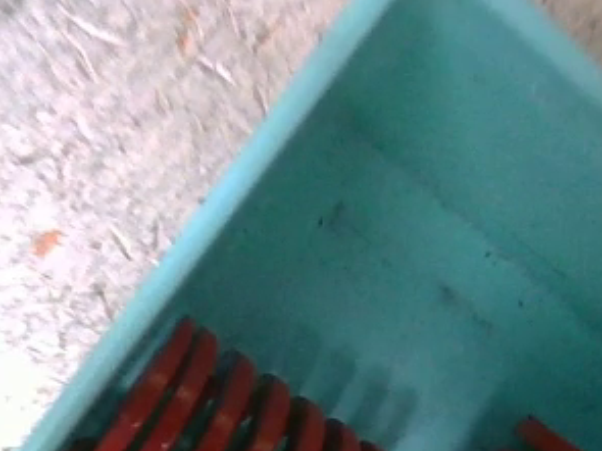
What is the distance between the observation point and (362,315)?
15.4 cm

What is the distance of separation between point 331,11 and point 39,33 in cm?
5.3

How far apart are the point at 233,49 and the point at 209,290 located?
0.044 m

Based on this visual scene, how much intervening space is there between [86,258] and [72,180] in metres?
0.014

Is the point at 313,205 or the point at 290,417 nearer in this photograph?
the point at 290,417

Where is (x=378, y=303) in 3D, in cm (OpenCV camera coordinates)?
(1.5, 1.5, 15.4)

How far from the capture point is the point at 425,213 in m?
0.155

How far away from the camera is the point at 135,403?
0.119m

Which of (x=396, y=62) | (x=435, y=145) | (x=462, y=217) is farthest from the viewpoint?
(x=462, y=217)

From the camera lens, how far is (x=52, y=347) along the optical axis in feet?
0.478

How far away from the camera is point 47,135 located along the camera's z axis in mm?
145

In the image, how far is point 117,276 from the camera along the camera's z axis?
0.147 m

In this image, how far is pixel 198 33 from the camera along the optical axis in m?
0.148

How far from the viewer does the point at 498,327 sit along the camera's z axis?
0.518ft

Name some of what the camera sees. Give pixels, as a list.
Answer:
- teal bin (503, 158)

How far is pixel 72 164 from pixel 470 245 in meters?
0.077

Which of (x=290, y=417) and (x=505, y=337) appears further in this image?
(x=505, y=337)

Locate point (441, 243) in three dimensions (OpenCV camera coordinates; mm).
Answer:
(27, 4, 155)
